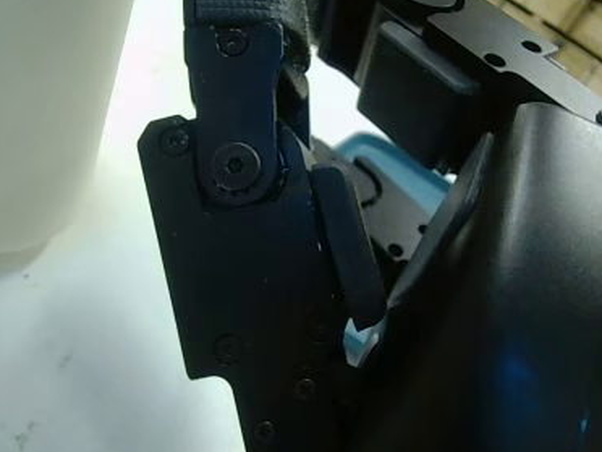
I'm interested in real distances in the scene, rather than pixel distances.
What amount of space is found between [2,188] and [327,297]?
11.9 centimetres

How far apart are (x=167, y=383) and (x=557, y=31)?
312.8cm

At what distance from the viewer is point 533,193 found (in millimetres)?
64

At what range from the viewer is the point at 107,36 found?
14.5 centimetres

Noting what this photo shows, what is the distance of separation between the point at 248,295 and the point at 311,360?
0.01m

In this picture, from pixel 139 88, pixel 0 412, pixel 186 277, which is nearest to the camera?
pixel 186 277

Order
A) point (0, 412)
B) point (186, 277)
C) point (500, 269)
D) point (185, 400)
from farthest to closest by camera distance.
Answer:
point (185, 400) > point (0, 412) > point (186, 277) > point (500, 269)

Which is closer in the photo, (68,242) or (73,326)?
(73,326)

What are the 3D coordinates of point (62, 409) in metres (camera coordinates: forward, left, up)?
(0.148, 0.067, -0.052)

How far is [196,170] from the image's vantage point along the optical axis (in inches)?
3.04

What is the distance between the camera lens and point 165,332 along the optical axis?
0.18m

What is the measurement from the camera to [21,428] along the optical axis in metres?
0.14

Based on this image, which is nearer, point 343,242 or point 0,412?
point 343,242

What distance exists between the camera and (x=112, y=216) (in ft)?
0.71

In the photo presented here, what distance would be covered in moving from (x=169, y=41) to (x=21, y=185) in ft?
0.86

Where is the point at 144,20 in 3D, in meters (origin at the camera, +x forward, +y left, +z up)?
(0.394, 0.120, 0.160)

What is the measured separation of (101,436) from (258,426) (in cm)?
8.8

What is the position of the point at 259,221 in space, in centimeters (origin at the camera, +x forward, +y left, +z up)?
(7.7, 0.6, 0.1)

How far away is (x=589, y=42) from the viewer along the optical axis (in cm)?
251.8

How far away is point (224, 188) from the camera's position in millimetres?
77

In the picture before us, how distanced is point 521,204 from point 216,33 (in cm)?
5.2

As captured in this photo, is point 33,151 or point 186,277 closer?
point 186,277

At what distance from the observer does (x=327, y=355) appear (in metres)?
0.08
